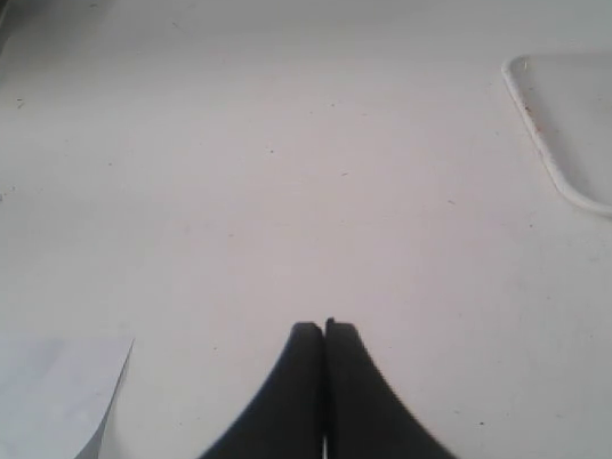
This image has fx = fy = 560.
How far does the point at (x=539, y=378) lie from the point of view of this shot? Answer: 10 inches
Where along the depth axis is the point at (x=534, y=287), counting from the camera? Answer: 12 inches
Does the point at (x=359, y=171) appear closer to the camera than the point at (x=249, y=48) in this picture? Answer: yes
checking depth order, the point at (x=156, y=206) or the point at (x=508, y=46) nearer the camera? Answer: the point at (x=156, y=206)
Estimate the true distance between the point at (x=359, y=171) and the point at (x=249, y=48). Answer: 8 inches
